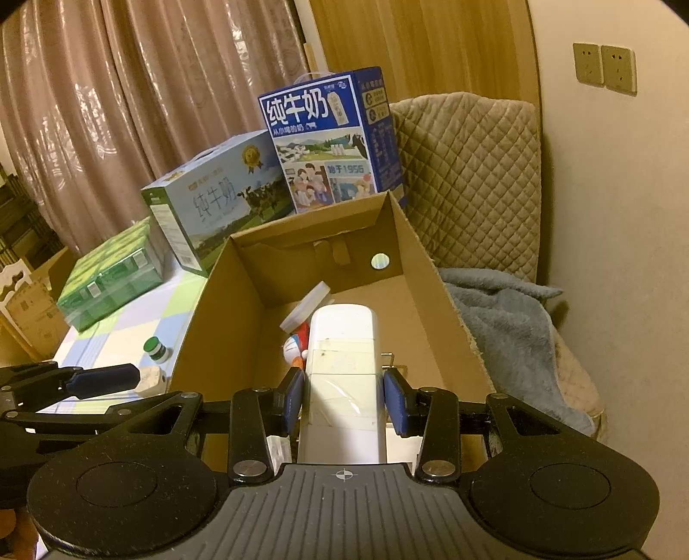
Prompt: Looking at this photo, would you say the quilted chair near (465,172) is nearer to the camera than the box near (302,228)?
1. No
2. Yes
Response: 1

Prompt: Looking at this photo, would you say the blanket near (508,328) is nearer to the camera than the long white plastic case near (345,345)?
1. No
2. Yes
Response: 1

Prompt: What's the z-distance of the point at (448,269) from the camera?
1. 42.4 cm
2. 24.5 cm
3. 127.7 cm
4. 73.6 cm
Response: 4

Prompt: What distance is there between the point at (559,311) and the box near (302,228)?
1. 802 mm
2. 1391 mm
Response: 1

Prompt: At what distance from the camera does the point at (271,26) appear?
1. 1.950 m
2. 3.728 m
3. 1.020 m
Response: 3

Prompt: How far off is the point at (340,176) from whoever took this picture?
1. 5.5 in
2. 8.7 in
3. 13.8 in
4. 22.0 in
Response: 4

